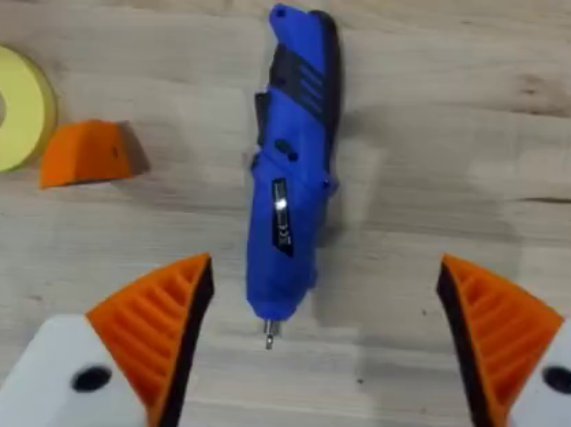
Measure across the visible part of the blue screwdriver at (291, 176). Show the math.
Physical size ≈ 5.3 cm
Edges: (253, 175), (334, 179)
Size in pixels = sqrt((334 - 253)^2 + (179 - 175)^2) = 81 px
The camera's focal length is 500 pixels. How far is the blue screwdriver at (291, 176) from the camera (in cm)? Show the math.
Depth = focal length * physical size / size in pixels = 500 * 5.3 / 81 = 32.7 cm
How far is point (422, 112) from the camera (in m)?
0.35
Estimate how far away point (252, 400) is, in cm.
38.7
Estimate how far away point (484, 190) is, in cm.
36.0
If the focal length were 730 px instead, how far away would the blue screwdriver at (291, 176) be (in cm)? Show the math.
Depth = focal length * physical size / size in pixels = 730 * 5.3 / 81 = 47.8 cm
